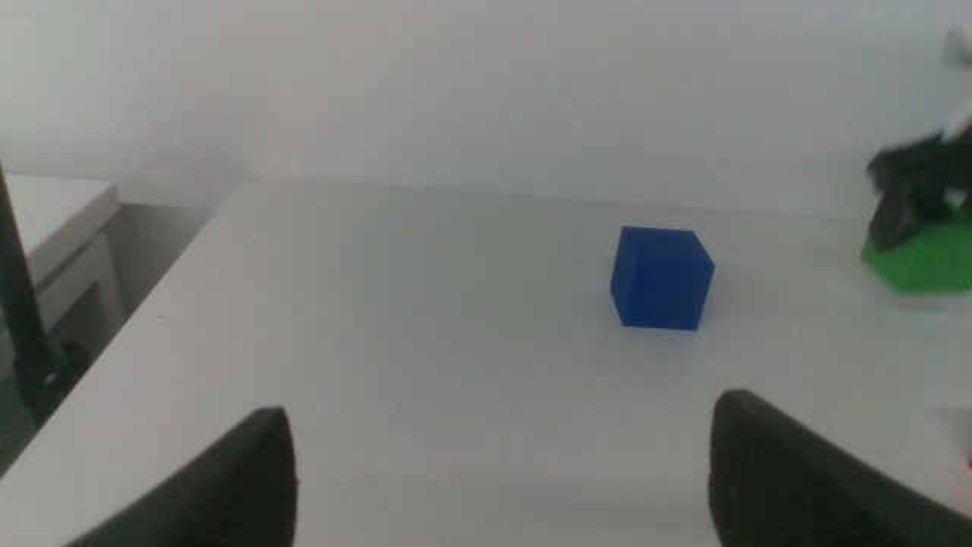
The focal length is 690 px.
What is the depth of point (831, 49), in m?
0.580
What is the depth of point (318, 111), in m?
0.618
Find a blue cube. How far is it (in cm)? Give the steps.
Position in the image: (662, 263)
Edge pixels: (659, 328), (666, 229)
Size in the image = √((666 - 659)² + (328 - 229)²) = 99 px
Actual size ≈ 6.7 cm
Depth = focal length × actual size / size in the image = 690 × 6.7 / 99 = 46.7 cm
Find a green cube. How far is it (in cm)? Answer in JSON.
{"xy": [927, 266], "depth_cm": 44.7}
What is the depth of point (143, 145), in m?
0.638
